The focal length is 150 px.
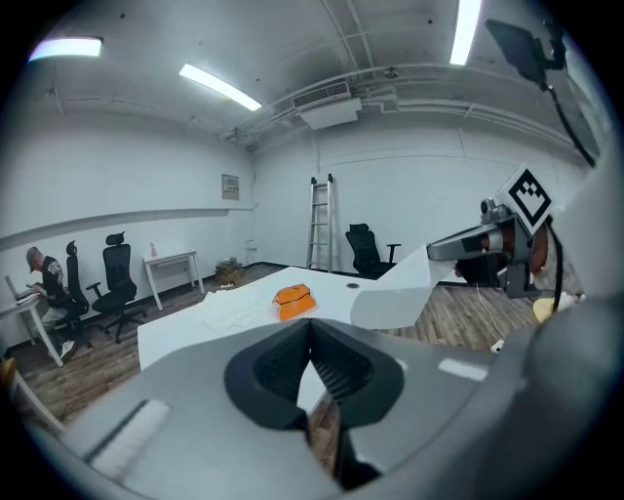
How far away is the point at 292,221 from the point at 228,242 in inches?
52.58

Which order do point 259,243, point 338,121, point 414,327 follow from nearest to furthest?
1. point 414,327
2. point 338,121
3. point 259,243

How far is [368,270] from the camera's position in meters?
1.683

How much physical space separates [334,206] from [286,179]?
1.121m

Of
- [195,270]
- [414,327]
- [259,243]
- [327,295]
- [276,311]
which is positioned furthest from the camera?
[259,243]

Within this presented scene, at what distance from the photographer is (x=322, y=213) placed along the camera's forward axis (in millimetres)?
2484

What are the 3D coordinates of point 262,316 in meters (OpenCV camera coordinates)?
(-0.144, 0.220, 0.454)

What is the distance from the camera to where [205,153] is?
6.604 ft

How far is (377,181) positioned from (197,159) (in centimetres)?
297.6

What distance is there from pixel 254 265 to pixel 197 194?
6.262 feet

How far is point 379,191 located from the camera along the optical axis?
6.595 ft

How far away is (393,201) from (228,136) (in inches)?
123.77

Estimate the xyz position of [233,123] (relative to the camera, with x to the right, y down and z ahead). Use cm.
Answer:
(-127.4, -223.5, 194.7)

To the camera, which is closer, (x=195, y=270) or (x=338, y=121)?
(x=338, y=121)

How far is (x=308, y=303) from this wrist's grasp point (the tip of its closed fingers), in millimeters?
388

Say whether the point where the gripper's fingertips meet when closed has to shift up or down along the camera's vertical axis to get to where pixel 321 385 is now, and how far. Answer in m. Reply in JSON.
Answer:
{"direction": "down", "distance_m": 0.217}

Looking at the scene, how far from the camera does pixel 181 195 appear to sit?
1834 mm

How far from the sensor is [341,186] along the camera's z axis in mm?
2255

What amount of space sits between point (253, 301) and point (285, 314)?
0.176 metres

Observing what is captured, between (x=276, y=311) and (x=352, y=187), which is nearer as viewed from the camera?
(x=276, y=311)

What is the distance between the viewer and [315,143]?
7.502 ft

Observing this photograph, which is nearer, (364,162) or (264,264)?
(364,162)

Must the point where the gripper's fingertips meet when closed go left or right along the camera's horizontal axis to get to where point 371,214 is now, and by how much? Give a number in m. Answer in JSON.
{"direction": "right", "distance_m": 1.008}

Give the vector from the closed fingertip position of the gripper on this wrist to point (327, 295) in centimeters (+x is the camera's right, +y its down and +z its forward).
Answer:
(7.7, 12.9, 46.9)

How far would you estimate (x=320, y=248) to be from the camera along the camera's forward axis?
2.636m

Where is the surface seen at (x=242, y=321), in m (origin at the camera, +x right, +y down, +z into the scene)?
(-0.202, 0.225, 0.418)

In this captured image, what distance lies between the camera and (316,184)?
7.955ft
